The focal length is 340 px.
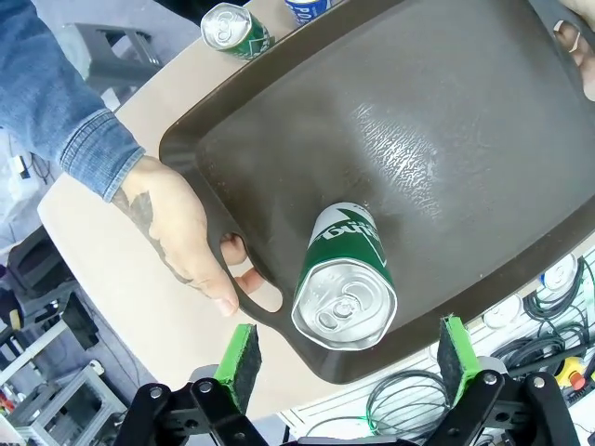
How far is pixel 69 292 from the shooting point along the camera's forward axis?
5.392ft

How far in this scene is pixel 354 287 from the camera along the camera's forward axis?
0.518 feet

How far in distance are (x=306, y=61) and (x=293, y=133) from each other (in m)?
0.062

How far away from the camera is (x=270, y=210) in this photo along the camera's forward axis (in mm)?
296

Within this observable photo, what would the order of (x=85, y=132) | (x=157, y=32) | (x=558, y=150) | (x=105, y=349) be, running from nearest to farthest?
(x=85, y=132), (x=558, y=150), (x=157, y=32), (x=105, y=349)

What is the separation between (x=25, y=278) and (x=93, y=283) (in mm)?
1145

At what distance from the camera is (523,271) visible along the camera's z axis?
10.27 inches

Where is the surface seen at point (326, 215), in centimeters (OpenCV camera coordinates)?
(2.3, -0.8, 24.9)

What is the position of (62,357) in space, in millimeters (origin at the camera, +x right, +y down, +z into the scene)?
(-1687, 951, 1907)

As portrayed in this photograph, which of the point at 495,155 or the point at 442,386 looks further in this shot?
the point at 442,386

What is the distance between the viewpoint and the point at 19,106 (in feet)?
0.595

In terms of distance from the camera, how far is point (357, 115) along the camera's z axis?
0.263 meters

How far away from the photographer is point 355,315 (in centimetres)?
15.9

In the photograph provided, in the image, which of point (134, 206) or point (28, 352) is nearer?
point (134, 206)

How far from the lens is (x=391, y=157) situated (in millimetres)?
269

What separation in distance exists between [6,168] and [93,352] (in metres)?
1.265

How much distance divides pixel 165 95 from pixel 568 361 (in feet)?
3.398

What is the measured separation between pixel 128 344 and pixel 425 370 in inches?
25.24

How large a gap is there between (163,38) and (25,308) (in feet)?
4.825

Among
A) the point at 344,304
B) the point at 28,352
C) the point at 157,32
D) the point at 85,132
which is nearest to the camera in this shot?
the point at 344,304

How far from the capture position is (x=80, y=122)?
0.671 ft

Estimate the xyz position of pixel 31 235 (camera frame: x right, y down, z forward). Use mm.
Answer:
(-1296, 46, 1298)

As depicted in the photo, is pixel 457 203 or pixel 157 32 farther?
pixel 157 32
